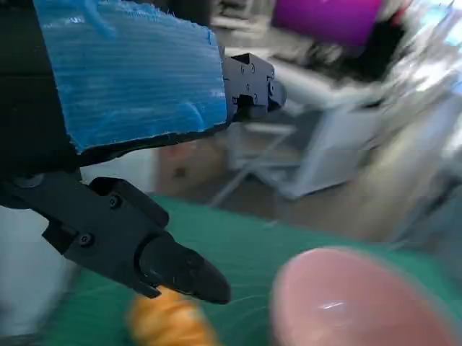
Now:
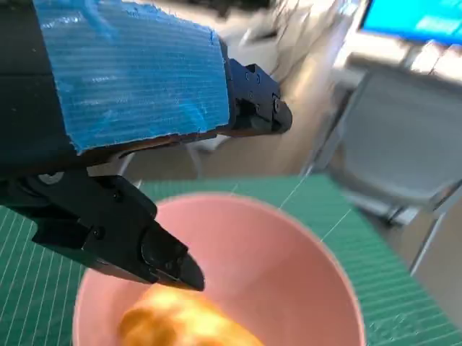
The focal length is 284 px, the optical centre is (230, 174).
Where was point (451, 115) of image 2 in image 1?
out of view
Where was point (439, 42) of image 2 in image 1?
out of view
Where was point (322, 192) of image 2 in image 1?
[421, 272]
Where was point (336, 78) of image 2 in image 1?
[442, 161]
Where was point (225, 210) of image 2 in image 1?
[353, 266]
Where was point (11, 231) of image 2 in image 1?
[181, 234]
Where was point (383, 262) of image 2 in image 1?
out of view
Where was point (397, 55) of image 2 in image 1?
out of view
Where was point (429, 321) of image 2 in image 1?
out of view
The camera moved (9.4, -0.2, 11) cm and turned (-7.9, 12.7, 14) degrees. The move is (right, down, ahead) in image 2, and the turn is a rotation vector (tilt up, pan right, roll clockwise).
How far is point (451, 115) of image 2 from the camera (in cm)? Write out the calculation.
Match in image 1: out of view, so can't triangulate
Depth ≈ 80.9 cm
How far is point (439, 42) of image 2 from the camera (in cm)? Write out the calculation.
Match in image 1: out of view, so can't triangulate
Depth ≈ 99.9 cm
